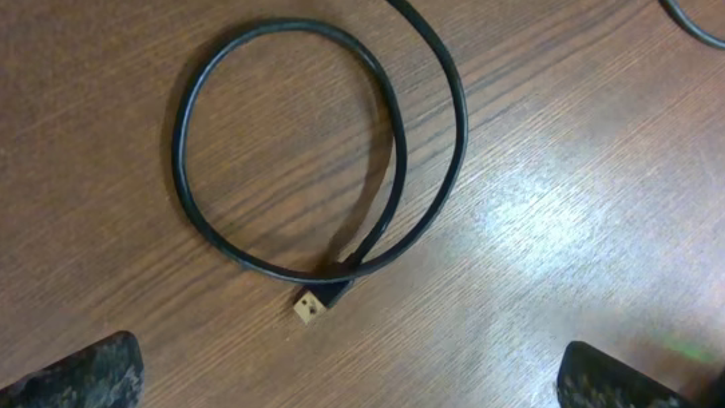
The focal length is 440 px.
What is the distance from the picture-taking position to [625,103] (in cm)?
29.7

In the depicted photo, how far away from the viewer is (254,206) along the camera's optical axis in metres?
0.207

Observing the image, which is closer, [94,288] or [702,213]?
[94,288]

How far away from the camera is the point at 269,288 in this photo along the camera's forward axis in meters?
0.212

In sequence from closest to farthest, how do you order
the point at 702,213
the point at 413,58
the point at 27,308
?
the point at 27,308 → the point at 413,58 → the point at 702,213

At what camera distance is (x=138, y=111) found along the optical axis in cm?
18.6

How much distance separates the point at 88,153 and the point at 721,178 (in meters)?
0.434

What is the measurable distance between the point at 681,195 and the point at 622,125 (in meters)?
0.085

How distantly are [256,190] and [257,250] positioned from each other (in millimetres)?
29

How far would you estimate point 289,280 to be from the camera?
0.211 m

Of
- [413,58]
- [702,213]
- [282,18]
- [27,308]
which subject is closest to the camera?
[27,308]

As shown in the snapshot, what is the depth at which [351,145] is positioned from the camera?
22.4 cm

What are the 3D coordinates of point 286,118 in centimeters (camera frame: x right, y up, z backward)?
(-3.7, 4.1, -21.1)

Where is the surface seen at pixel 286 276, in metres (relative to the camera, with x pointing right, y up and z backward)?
(-0.037, -0.035, -0.210)

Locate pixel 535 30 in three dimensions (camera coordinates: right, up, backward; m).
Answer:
(0.105, 0.106, -0.264)

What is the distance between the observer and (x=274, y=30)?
203 mm

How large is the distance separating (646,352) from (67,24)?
1.352ft

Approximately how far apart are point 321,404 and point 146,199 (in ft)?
0.444

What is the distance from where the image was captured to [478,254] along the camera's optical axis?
0.259m

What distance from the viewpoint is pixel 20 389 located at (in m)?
0.065

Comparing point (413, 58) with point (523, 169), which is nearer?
point (413, 58)

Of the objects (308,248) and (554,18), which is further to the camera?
(554,18)

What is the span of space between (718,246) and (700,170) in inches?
2.74
